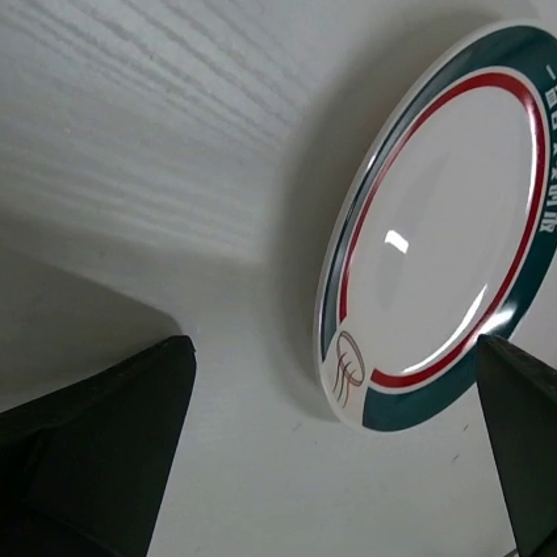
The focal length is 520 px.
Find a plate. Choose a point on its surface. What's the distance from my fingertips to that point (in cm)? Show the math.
Where the fingertips would meet: at (330, 345), depth ≈ 14.9 cm
Plate: at (449, 226), depth ≈ 22.0 cm
Ahead = object depth − fingertip depth = 22.0 − 14.9 = 7.1 cm
Right of the fingertips ≈ 4.8 cm
Down from the fingertips ≈ -4.3 cm
Distance = √(ahead² + right² + down²) = √(7.1² + 4.8² + (-4.3)²) = 9.6 cm
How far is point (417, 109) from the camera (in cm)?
15.9
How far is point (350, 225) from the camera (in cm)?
15.9
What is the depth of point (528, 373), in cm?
10.8
